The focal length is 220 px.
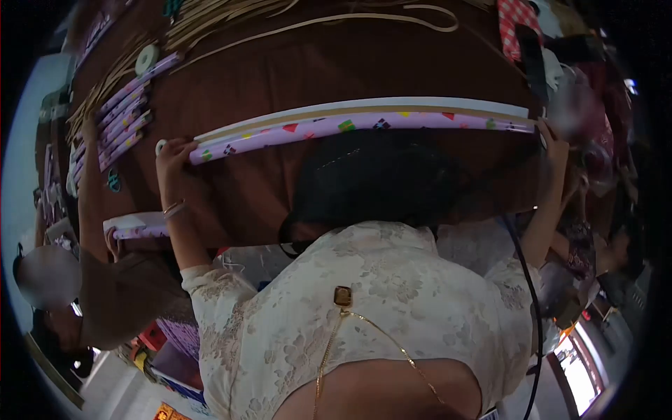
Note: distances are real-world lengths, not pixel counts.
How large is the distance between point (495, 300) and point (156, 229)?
706mm

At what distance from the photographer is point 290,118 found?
0.33 m

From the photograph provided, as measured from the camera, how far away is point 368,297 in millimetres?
216

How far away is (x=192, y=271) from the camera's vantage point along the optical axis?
1.076ft

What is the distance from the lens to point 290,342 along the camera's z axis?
0.572 feet

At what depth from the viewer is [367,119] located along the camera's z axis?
306mm

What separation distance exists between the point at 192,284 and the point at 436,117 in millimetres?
515

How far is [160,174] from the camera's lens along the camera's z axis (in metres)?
0.31

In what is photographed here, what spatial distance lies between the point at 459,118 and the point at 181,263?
0.57 metres

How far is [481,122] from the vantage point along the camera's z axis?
28.0cm

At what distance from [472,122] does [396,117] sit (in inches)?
5.60

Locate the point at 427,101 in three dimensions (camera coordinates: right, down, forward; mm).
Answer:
(157, -181, 286)

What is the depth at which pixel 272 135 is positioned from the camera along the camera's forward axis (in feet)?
1.08

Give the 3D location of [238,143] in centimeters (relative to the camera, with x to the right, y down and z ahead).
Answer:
(-16.1, -12.4, 33.9)

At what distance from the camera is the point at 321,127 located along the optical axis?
31.7 cm

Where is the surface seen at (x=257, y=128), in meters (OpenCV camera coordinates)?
(-0.125, -0.148, 0.335)

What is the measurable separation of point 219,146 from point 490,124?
49.8 centimetres
